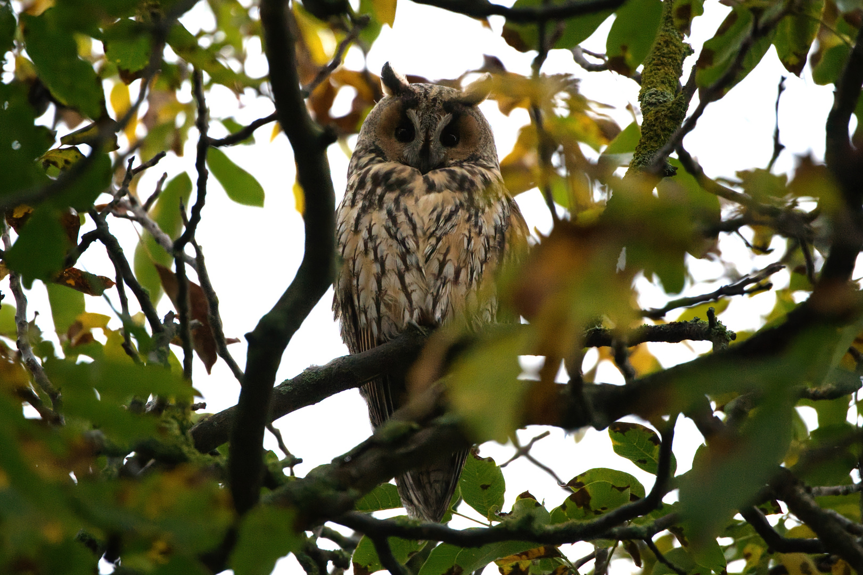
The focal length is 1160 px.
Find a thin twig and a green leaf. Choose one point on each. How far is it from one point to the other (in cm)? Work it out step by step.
Thin twig: at (714, 88), depth ≈ 84.2 cm
Green leaf: at (737, 465), depth ≈ 64.4 cm
Offset across the image ≈ 24.6 cm
Depth offset = 84.2 - 64.4 = 19.8 cm
Total distance = √(offset across the image² + depth offset²) = √(24.6² + 19.8²) = 31.6 cm
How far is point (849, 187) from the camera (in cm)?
70.4
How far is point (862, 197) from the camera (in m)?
0.71
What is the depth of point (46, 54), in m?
0.81
